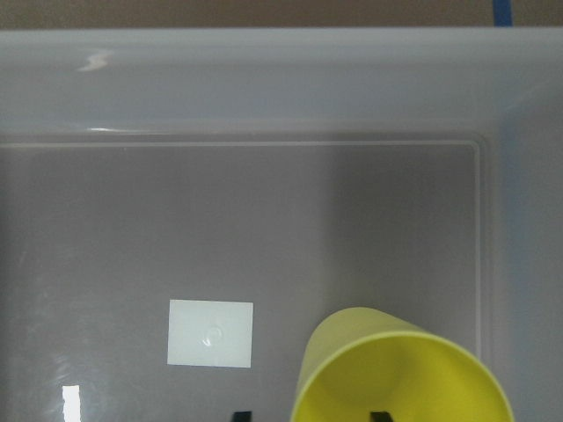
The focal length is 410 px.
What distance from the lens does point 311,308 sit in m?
0.235

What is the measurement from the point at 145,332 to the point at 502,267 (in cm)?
20.9

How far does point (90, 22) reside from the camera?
0.795 ft

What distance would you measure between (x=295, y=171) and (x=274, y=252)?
0.048m

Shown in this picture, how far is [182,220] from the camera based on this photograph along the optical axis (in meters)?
0.237

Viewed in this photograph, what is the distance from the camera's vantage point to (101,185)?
0.783ft

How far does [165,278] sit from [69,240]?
0.200ft

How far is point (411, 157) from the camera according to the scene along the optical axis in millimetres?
236

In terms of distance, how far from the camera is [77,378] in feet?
0.774

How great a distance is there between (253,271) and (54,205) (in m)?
0.123

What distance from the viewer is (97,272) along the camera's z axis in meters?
0.238

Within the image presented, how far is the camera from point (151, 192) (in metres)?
0.238

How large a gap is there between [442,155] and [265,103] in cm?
10.6

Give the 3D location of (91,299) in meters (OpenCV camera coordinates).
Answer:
(-0.110, 0.050, 0.237)

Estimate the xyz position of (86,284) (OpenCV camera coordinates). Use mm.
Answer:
(-113, 41, 237)

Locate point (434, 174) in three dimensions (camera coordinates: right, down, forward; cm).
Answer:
(8.7, -2.2, 23.5)

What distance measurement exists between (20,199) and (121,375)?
0.119 meters

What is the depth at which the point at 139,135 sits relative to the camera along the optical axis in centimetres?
23.9
